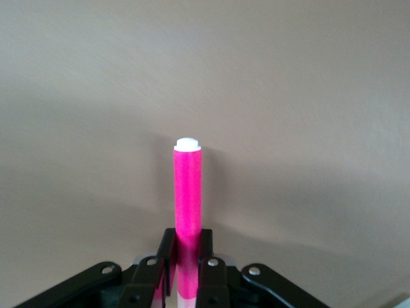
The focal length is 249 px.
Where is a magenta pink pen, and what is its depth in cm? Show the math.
Position in the image: (187, 195)
Opposite edges: (174, 222), (201, 222)
Apparent span = 201 - 174 = 27 px
Real span ≈ 1.5 cm
Depth = focal length * real span / apparent span = 249 * 1.5 / 27 = 13.8 cm
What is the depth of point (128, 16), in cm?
16.5
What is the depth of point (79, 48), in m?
0.169
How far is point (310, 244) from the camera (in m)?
0.178
